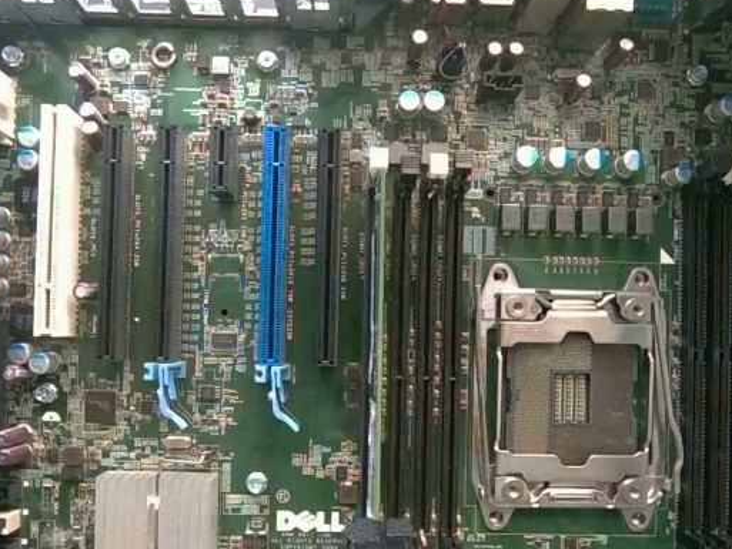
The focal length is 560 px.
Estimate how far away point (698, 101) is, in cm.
22.3
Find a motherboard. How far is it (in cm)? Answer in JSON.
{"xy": [398, 267], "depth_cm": 21.8}
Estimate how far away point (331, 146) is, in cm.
21.2
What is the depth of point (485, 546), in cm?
21.9
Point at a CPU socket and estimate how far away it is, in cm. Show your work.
Pixel: (570, 395)
Edge pixels: (574, 508), (579, 290)
Size in pixels = √((579 - 574)² + (508 - 290)²) = 218 px
Actual size ≈ 8.4 cm
Distance from the camera = focal length × actual size / size in pixels = 560 × 8.4 / 218 = 21.6 cm
